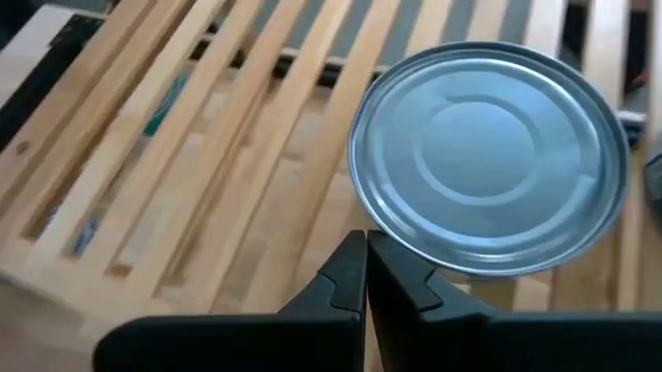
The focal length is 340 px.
- the point at x=79, y=21 to the tin lid at x=488, y=155 dist (centimetres): 57.0
- far object the point at x=147, y=124 vs the tin lid at x=488, y=155: point at x=147, y=124
- sensor-to-point at x=490, y=171 distance (centimetres): 10.6
